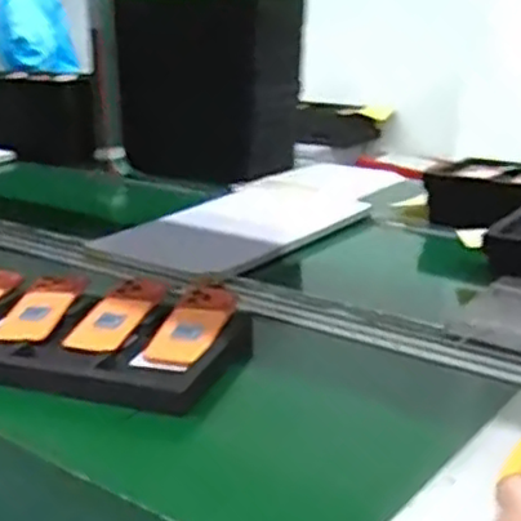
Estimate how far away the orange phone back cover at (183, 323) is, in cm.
99.7
